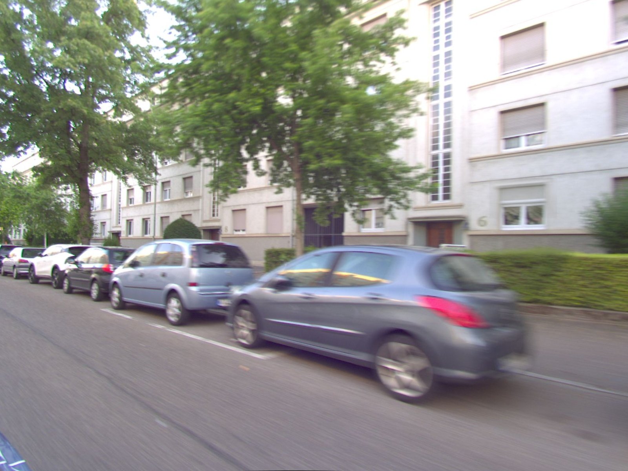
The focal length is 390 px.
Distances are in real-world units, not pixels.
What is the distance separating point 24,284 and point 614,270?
745 inches

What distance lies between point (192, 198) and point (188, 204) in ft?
2.68

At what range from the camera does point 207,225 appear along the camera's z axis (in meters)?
29.5

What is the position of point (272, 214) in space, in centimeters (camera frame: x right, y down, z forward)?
(-266, -133, 2492)

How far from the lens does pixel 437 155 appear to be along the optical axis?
1842 cm

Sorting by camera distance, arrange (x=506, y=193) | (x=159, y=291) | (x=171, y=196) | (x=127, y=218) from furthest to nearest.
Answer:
(x=127, y=218), (x=171, y=196), (x=506, y=193), (x=159, y=291)

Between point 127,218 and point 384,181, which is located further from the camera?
point 127,218

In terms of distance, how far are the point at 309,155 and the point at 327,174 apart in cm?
185

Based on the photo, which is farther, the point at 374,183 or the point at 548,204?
the point at 548,204

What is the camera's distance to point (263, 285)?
546 cm

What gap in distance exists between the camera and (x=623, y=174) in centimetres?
1350

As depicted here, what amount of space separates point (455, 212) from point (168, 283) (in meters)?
13.4

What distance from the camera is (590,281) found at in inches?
317

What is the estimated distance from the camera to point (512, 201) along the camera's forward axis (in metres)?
15.9

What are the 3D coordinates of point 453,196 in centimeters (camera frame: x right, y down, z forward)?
(748, -202, 2146)

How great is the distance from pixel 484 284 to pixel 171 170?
32875 mm

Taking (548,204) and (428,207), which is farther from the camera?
(428,207)

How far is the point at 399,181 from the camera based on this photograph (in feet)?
42.3

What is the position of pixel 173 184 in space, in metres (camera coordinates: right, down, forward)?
(-11.99, -4.23, 32.81)

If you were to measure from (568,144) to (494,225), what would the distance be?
12.2ft

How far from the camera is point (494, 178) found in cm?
1610

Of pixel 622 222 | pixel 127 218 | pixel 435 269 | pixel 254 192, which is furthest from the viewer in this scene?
pixel 127 218

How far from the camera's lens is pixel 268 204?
2500cm
